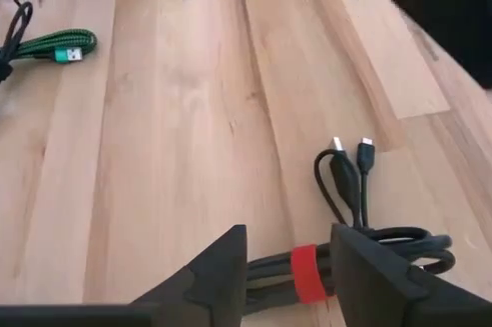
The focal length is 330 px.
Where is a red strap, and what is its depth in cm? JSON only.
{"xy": [305, 272], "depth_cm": 16.4}
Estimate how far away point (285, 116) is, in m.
0.26
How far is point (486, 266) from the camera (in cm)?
18.7
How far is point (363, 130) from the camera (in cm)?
24.1
